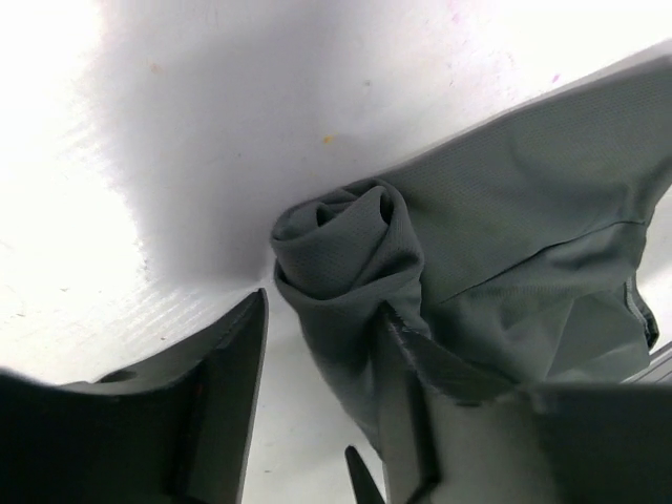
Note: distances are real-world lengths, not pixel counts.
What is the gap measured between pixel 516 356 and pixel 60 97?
0.705 feet

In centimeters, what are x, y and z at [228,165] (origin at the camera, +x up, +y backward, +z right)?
(2.9, -13.2, -3.4)

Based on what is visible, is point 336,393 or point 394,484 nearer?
point 394,484

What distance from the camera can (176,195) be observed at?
0.131m

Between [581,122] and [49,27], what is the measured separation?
0.184 meters

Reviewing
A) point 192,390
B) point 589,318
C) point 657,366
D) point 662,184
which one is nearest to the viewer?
point 192,390

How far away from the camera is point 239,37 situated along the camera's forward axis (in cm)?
11.5

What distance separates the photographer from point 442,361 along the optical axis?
0.284 ft

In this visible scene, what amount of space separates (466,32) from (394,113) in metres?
0.036

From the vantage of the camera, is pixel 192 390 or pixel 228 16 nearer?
pixel 192 390

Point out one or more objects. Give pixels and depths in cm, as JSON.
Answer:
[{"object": "dark charcoal-grey t-shirt", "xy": [504, 210], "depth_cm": 17.2}]

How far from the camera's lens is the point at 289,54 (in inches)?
4.77

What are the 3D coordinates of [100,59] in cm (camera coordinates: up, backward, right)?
(5.1, -10.6, -6.1)

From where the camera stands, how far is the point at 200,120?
122 millimetres

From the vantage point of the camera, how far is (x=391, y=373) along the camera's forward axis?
0.331 feet

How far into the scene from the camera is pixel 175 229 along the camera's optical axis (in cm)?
13.7

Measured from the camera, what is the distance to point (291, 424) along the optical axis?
8.45 inches

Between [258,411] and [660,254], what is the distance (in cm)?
26.2
